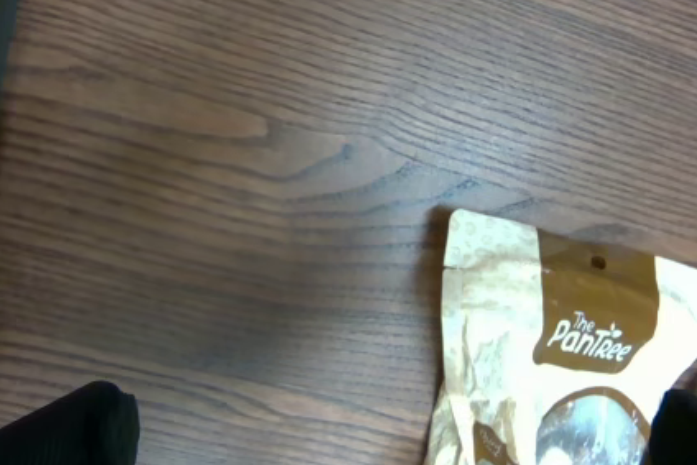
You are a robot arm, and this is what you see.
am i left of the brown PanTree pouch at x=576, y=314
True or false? true
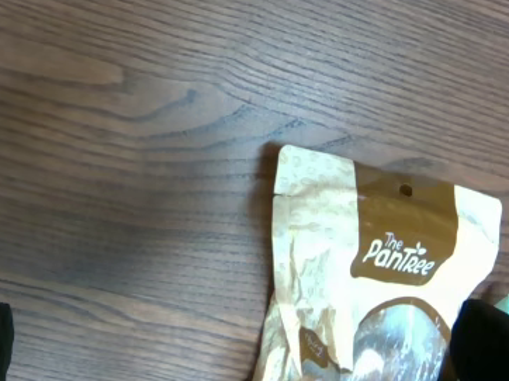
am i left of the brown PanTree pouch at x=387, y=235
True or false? true
